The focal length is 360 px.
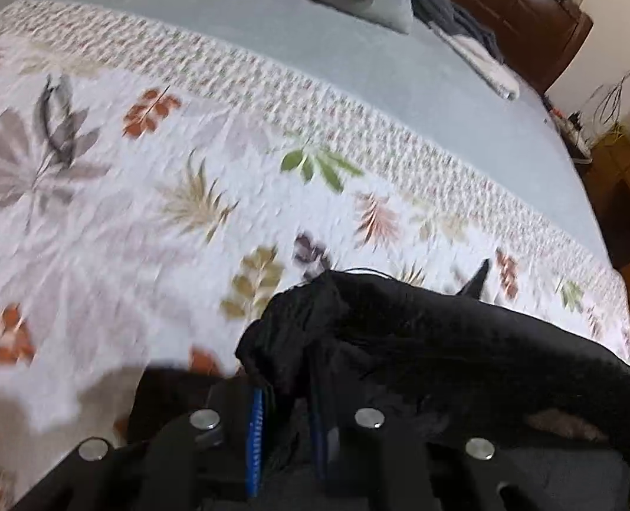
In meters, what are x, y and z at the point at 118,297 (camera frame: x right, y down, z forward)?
(-0.156, 0.033, 0.259)

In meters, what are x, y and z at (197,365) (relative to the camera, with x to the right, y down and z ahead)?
(-0.092, 0.087, 0.267)

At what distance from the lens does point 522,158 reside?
34.11 inches

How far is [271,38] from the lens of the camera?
593 mm

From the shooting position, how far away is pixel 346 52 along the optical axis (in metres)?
0.700

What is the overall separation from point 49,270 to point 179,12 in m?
0.535

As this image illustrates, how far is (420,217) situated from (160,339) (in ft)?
1.348

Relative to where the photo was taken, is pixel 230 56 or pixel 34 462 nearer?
pixel 34 462

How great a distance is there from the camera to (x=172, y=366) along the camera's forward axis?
255 millimetres

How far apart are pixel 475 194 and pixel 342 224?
0.351m

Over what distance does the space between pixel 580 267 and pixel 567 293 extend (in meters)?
0.163

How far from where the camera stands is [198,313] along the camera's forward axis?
291 millimetres

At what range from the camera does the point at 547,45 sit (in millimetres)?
1374

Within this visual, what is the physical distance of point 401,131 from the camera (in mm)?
625

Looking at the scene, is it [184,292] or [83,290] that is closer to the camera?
[83,290]

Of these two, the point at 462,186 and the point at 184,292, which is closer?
the point at 184,292

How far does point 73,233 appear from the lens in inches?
10.32

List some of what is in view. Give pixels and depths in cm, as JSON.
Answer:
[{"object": "leaf-print white quilt", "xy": [58, 253], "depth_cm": 24.5}]
